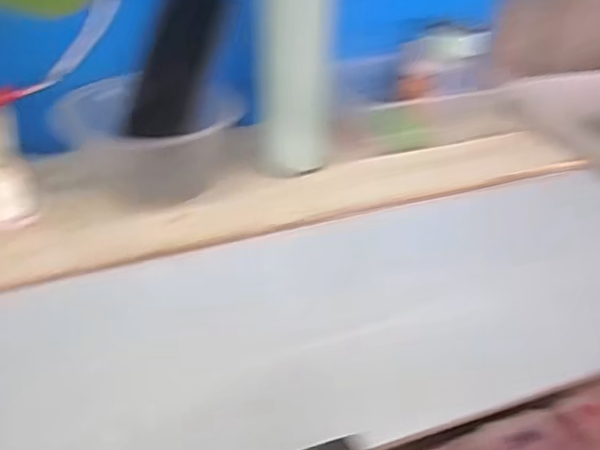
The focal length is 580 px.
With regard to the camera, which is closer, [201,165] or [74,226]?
[74,226]

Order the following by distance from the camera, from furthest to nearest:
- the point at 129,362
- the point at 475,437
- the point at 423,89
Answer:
the point at 423,89 → the point at 129,362 → the point at 475,437

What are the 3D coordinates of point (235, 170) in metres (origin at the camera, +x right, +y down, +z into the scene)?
(-0.069, -0.056, 0.627)

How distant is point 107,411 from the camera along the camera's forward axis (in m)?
0.537

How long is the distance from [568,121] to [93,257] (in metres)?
0.571

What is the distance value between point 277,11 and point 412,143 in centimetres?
22.0

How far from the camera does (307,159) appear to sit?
0.656 m

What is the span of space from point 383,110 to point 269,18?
0.574ft

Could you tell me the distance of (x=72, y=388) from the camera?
0.510 m

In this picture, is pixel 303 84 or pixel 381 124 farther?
pixel 381 124

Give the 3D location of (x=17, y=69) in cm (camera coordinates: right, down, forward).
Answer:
(-26.4, -14.4, 56.0)

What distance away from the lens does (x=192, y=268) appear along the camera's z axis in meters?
0.605

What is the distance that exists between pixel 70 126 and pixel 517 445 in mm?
500

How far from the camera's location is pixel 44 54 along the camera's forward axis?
0.579 meters

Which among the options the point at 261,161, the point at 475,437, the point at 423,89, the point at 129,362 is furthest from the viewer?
the point at 423,89

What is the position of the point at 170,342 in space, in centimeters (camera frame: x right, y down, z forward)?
(-13.3, 12.1, 58.9)

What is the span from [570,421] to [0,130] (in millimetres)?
584

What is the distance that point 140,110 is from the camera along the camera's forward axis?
575 mm

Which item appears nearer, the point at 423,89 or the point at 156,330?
the point at 156,330

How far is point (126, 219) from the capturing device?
56.4cm

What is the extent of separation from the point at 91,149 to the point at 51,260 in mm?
125

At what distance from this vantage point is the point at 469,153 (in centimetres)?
69.7

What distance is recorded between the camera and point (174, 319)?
0.593 metres
